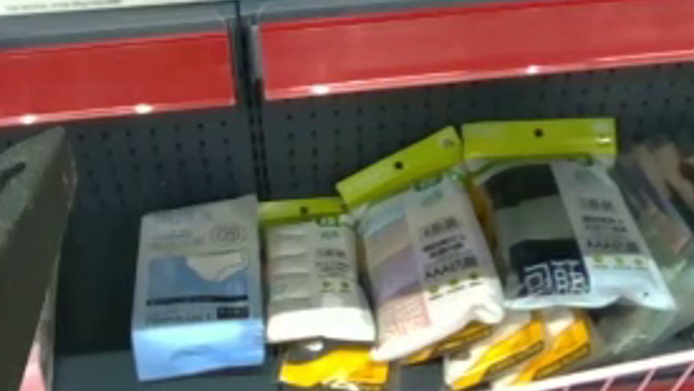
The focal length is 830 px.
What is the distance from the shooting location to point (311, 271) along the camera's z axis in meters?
0.806

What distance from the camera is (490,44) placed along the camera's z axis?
17.70 inches

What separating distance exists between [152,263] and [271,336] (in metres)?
0.141

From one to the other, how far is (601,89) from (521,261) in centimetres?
24.6

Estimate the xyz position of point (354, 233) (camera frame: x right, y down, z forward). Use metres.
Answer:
(0.006, 0.038, 0.860)

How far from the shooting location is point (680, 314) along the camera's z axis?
2.574 feet

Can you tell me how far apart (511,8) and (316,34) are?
105 mm

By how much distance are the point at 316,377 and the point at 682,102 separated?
50.0 cm

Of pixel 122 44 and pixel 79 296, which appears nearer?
pixel 122 44

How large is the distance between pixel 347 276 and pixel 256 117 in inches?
7.26

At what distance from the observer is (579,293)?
2.376 feet

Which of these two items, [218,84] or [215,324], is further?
[215,324]

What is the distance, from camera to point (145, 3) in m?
0.439

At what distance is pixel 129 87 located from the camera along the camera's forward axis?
1.415 ft

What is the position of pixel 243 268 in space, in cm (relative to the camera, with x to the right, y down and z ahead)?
(-9.9, 6.9, 79.1)

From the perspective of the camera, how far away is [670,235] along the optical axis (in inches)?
33.57

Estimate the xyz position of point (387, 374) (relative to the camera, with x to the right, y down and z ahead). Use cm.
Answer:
(3.6, 16.4, 77.0)

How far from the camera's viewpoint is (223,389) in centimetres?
75.6

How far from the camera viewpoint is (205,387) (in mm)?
757

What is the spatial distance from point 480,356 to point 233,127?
1.091 feet

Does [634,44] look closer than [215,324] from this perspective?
Yes
